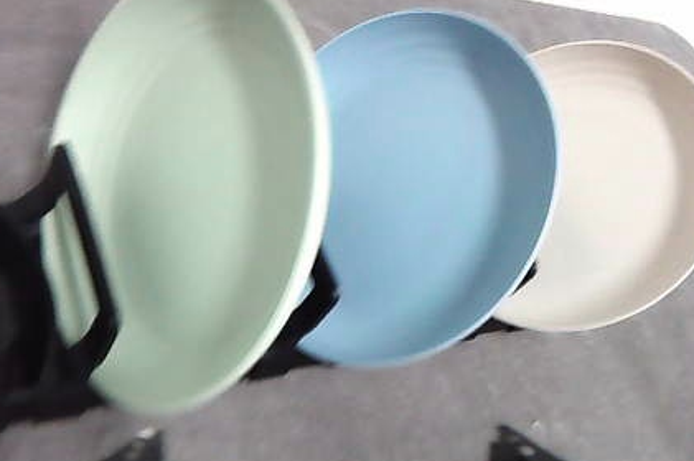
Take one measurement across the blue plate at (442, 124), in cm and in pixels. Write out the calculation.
Actual size ~ 19.0 cm
Opposite edges: (422, 354), (443, 12)
Size in the image = sqrt((443 - 422)**2 + (354 - 12)**2) = 343 px
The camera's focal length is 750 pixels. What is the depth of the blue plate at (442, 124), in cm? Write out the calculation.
Distance = focal length * actual size / size in the image = 750 * 19.0 / 343 = 41.5 cm
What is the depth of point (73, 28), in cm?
53.6
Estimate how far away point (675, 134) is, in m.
0.495
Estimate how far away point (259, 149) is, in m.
0.332
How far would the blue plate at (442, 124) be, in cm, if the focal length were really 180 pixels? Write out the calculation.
Distance = focal length * actual size / size in the image = 180 * 19.0 / 343 = 10.0 cm
